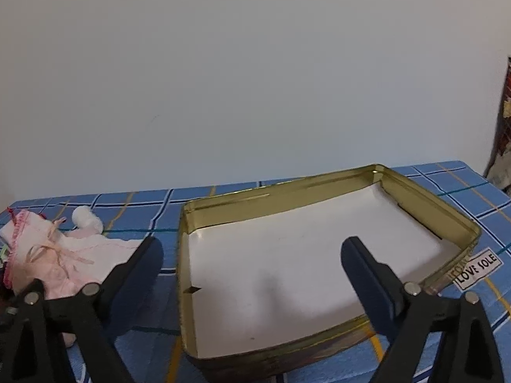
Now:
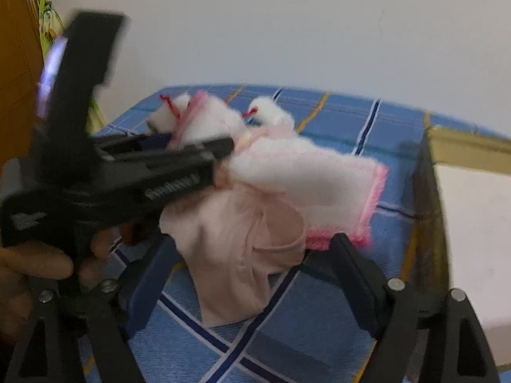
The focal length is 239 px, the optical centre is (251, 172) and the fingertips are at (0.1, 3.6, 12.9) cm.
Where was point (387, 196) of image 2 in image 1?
[168, 263]
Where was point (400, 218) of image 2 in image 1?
[174, 276]
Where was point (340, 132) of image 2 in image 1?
[138, 223]
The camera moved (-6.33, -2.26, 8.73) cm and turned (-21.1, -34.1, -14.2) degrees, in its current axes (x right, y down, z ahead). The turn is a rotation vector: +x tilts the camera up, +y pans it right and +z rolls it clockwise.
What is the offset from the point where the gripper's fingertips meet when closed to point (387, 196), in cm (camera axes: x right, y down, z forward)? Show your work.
In image 1: (168, 263)
Lens distortion: too large to triangulate
Depth ≈ 18.3 cm
Right of the camera ≈ 11.9 cm
Down from the camera ≈ 2.1 cm
Offset = (right, down, depth) − fingertips = (11.9, 2.1, 18.3) − (0.1, 3.6, 12.9) = (11.8, -1.5, 5.4) cm
Between the fingers? no
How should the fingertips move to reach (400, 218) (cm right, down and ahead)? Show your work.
In image 1: (174, 276)
Lens distortion: too large to triangulate
Depth ≈ 16.3 cm
Right of the camera ≈ 12.0 cm
Down from the camera ≈ 3.7 cm
Offset = (right, down, depth) − fingertips = (12.0, 3.7, 16.3) − (0.1, 3.6, 12.9) = (11.9, 0.1, 3.4) cm
Between the fingers? no
